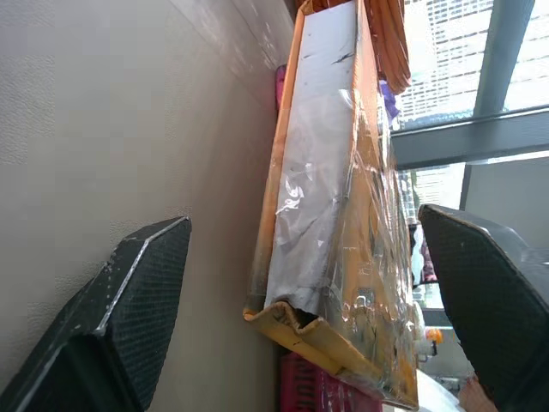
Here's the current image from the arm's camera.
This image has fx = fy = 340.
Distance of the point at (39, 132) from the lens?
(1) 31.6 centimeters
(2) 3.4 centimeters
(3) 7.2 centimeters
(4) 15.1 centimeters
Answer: 3
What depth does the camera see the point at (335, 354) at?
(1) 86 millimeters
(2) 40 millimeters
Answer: 1
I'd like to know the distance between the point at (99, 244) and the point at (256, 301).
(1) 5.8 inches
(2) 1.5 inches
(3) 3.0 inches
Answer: 2
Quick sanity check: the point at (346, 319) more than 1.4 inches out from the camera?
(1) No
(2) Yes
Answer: 2
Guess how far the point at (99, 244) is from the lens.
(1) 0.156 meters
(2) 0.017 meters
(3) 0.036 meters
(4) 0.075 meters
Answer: 4
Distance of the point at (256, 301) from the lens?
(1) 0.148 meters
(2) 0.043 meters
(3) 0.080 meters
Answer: 3
